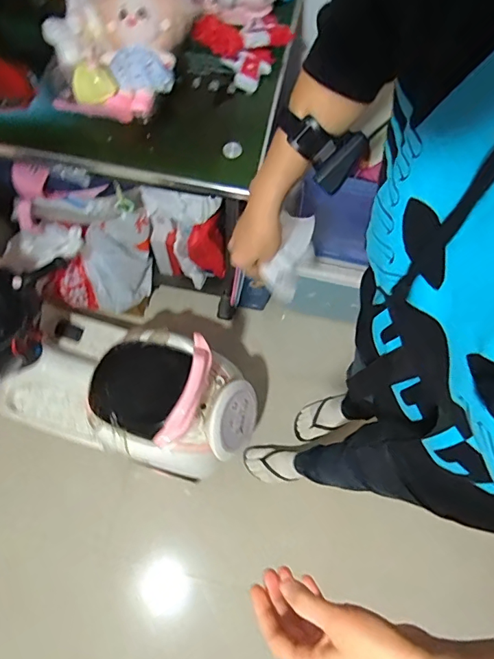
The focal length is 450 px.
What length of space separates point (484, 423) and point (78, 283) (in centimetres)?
106.4

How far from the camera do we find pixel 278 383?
135.6 cm

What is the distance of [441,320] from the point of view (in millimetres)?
281

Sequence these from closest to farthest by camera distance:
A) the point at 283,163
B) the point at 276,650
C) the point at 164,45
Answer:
the point at 276,650 < the point at 283,163 < the point at 164,45

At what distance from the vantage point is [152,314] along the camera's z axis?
1404 mm

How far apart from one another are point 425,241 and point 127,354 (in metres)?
0.865

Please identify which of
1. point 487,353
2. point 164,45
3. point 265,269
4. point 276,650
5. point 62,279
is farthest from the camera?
point 62,279

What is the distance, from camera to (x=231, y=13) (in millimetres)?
828

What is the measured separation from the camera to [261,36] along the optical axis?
2.575ft

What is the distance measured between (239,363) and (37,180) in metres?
0.743

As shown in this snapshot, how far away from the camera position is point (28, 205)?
3.338ft

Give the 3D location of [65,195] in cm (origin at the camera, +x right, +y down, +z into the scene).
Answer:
(-40.8, -30.1, 98.4)

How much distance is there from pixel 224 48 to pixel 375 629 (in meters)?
0.815

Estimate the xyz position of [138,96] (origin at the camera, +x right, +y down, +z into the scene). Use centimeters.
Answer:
(-17.8, -38.2, 72.4)

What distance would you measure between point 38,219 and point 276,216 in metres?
0.884

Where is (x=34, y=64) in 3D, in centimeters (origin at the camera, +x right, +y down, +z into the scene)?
(-44.1, -55.1, 90.4)

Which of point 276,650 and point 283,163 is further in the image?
point 283,163

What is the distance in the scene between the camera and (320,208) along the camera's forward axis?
94.2 cm

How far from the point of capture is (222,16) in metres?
0.831

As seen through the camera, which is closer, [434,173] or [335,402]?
[434,173]

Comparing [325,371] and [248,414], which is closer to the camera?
[248,414]

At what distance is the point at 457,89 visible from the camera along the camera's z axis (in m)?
0.235

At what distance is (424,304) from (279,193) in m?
0.290
